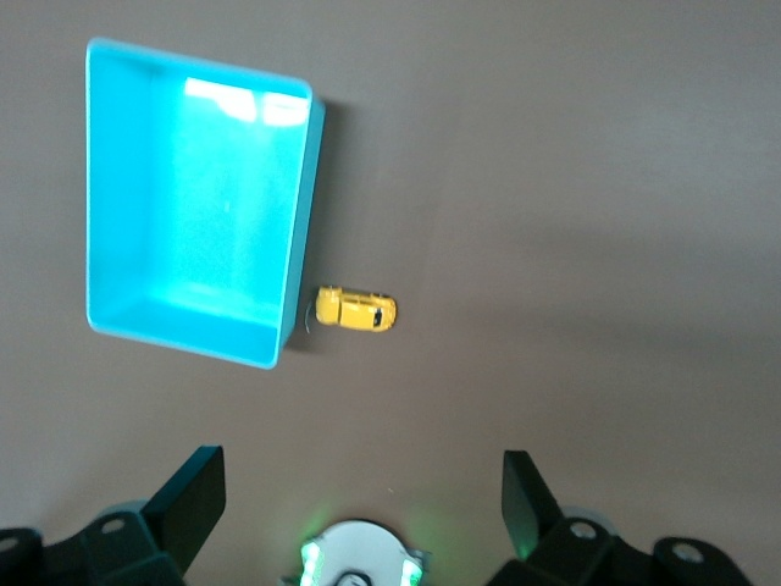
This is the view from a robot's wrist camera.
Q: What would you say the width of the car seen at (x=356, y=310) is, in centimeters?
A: roughly 4.9 cm
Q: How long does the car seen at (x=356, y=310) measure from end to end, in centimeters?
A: roughly 10.6 cm
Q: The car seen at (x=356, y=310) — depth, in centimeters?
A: roughly 60.7 cm
